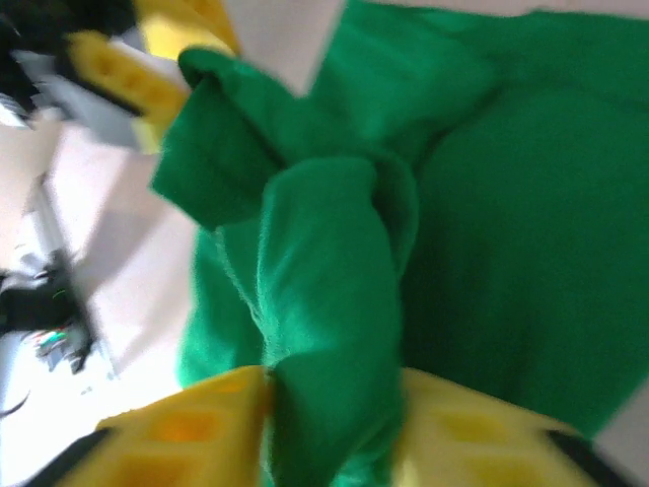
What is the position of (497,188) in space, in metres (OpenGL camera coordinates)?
(0.076, 0.024, -0.173)

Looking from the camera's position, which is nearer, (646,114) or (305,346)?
(305,346)

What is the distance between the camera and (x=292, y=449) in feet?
0.232

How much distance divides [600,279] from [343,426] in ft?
0.433

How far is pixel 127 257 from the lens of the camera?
1.451 ft

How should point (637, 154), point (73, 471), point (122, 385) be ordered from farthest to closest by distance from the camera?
point (122, 385)
point (637, 154)
point (73, 471)

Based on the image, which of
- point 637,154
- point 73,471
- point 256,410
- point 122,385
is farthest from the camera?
point 122,385

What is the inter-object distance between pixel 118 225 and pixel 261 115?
15.36 inches

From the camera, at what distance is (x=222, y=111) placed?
152 mm

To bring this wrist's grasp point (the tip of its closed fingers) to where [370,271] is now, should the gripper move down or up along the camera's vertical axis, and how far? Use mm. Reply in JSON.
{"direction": "up", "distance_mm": 28}

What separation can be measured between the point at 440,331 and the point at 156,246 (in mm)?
314

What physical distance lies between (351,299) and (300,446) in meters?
0.027

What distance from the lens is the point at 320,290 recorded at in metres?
0.079

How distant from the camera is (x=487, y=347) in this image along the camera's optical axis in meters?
0.165

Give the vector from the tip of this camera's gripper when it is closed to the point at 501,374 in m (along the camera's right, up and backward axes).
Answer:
(0.071, -0.020, -0.067)

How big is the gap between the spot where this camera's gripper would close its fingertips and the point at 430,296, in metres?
0.102

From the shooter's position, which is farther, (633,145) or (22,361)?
(22,361)

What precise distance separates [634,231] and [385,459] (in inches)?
5.24

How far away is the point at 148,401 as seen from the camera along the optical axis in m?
0.381

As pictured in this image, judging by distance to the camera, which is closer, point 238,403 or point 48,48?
point 238,403

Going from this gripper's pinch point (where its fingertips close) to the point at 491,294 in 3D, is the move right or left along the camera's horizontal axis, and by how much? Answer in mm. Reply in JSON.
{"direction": "right", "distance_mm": 70}

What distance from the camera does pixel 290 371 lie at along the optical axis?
0.076 m

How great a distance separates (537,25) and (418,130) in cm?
6.8

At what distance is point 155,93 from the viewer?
0.174 metres

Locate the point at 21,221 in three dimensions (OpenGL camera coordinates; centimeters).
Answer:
(-57.3, 4.2, -75.2)

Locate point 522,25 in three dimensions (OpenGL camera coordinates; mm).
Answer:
(92, 100, -181)

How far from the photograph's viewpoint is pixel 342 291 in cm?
7.7
